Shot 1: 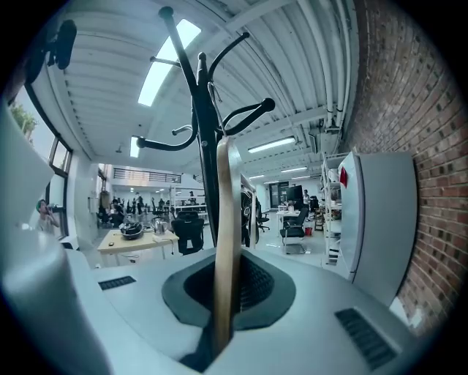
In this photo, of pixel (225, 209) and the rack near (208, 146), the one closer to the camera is pixel (225, 209).
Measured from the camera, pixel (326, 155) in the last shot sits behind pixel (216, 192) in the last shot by 1.51 m.
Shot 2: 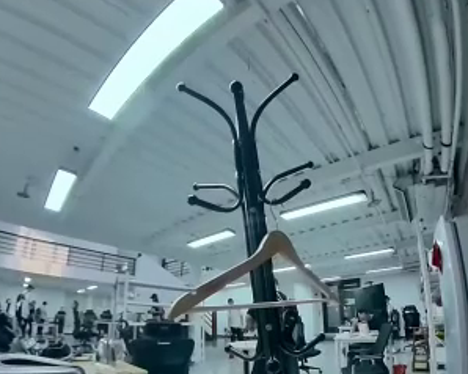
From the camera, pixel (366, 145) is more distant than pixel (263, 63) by 0.66 m.
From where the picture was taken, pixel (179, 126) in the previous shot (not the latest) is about 2.09 m away.
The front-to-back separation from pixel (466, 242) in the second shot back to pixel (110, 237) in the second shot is 3.35 m.
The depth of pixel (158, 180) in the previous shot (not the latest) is 3.78 m.
